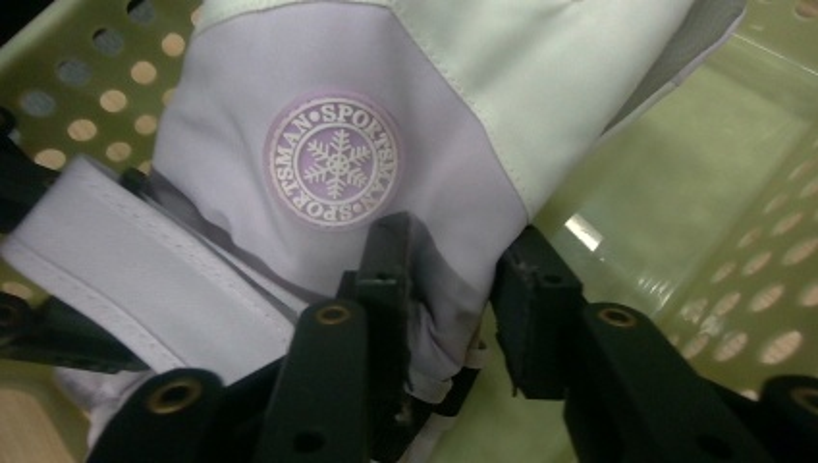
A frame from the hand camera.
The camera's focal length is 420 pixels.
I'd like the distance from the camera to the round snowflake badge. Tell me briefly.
The round snowflake badge lies at roughly 0.091 meters from the camera.

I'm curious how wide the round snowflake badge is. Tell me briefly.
A gripper closing on the round snowflake badge needs an opening of about 0.029 meters.

